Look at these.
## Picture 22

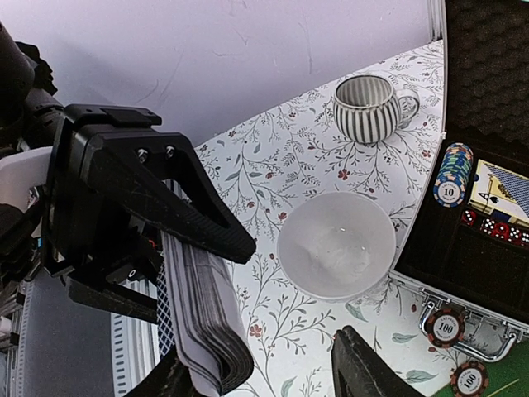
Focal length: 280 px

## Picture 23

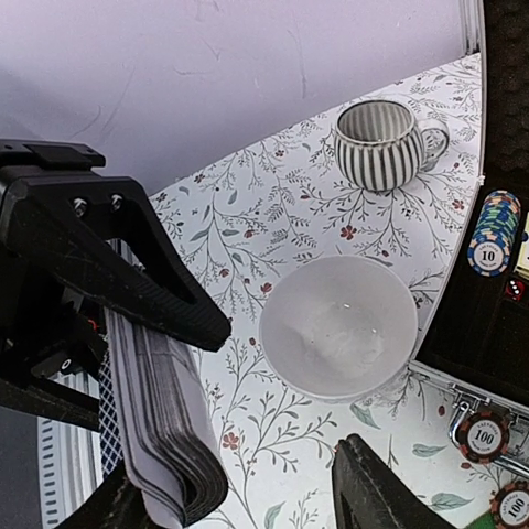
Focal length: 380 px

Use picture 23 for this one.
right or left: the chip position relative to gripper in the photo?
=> Right
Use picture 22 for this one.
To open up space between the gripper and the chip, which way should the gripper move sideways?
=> Left
